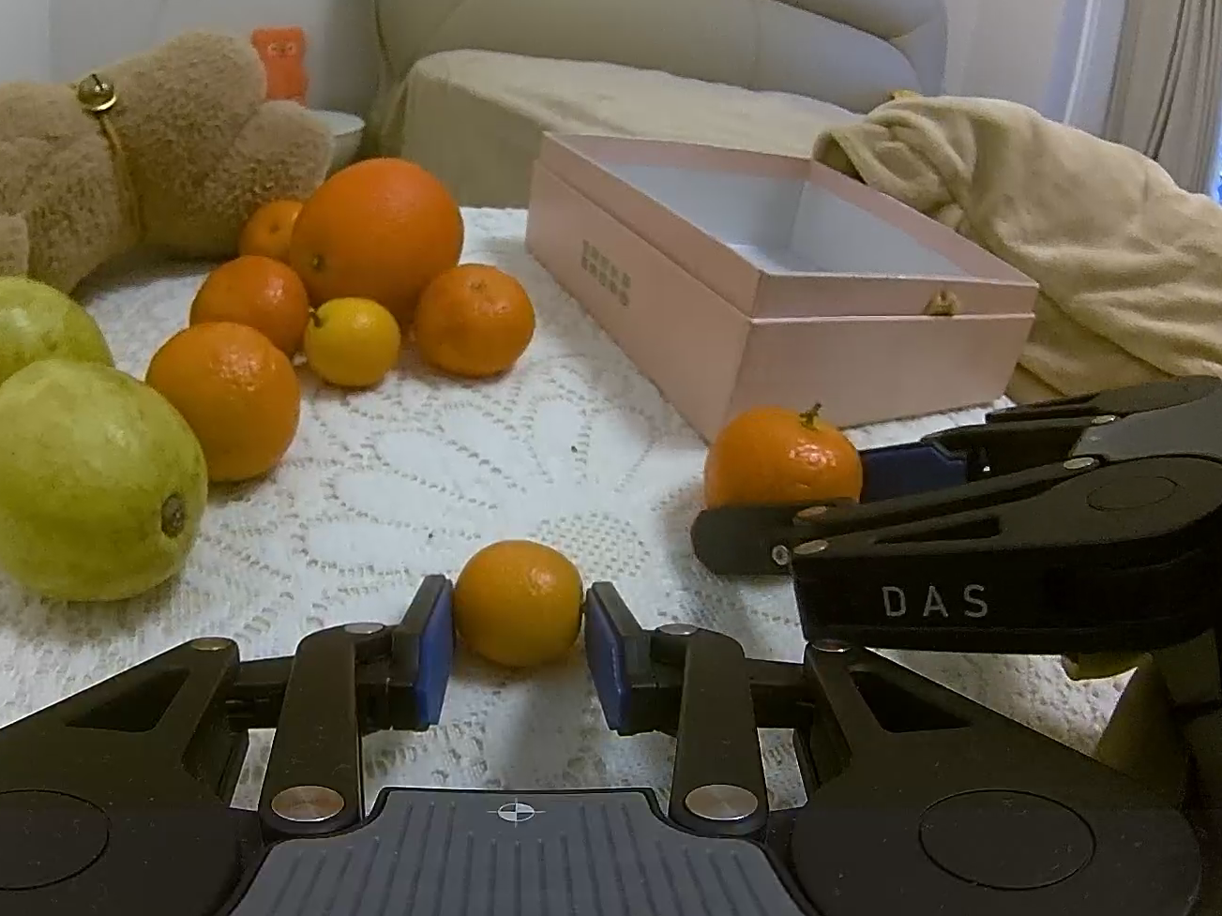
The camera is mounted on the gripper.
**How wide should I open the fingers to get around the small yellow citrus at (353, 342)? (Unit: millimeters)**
About 35 millimeters

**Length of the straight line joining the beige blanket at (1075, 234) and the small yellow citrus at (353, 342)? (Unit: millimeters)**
About 400 millimeters

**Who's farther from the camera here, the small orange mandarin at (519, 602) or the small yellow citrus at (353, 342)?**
The small yellow citrus

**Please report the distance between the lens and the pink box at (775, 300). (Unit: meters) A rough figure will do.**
About 0.22 meters

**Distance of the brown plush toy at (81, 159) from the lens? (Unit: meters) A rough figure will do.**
About 0.23 meters

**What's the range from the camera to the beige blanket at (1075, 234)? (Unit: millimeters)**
About 300 millimeters

